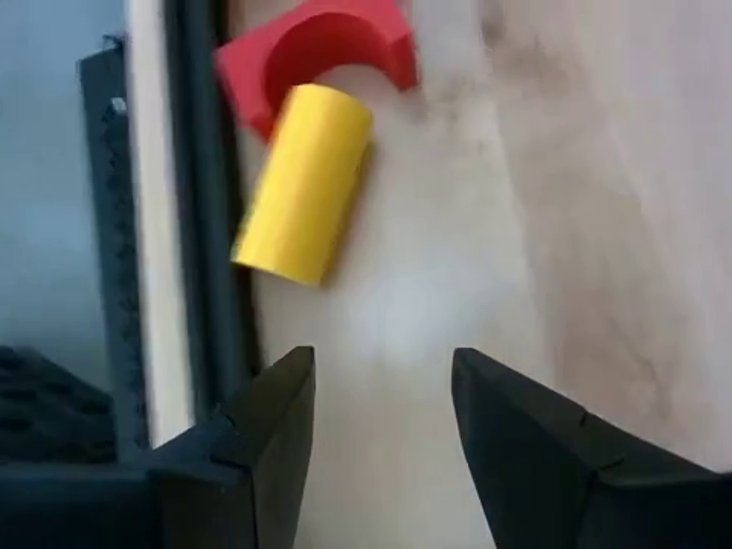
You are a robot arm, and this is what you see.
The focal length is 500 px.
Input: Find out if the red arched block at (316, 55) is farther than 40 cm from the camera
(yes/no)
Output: No
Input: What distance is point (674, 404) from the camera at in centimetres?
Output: About 15.0 cm
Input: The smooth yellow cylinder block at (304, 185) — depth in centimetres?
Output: About 15.3 cm
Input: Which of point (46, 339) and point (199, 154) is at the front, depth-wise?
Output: Point (199, 154)
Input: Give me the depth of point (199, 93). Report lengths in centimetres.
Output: About 17.5 cm
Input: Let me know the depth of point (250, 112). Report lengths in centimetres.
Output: About 15.8 cm
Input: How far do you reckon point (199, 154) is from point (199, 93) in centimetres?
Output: About 2.3 cm
